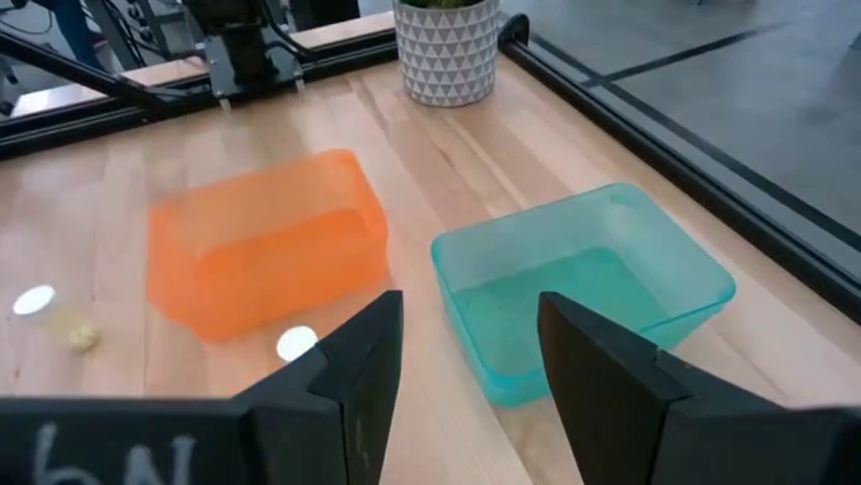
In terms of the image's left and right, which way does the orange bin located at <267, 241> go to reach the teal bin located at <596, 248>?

right

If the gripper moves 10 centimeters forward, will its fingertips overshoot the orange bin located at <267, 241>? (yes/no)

No.

